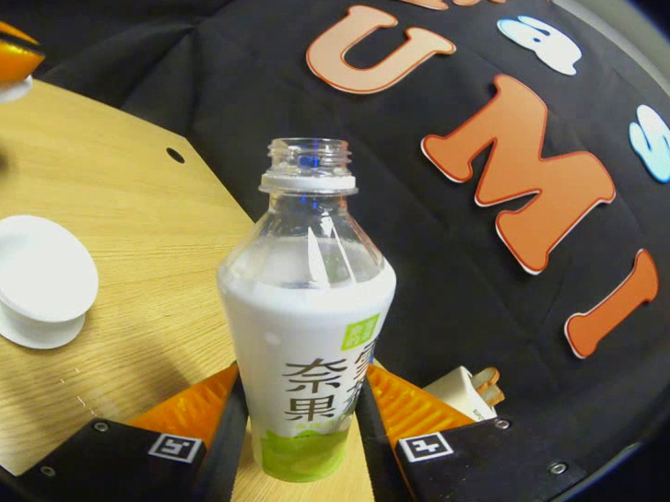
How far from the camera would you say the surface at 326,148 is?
From the lens, the surface at 326,148 is about 8 centimeters away.
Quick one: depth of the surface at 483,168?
The distance between the lens and the surface at 483,168 is 51 centimeters.
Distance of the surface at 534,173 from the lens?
The camera sees the surface at 534,173 at a depth of 48 centimeters.
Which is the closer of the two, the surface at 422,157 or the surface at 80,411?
Of the surface at 422,157 and the surface at 80,411, the shallower in depth is the surface at 80,411.
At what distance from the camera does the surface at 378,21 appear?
The image puts the surface at 378,21 at a depth of 52 centimeters.
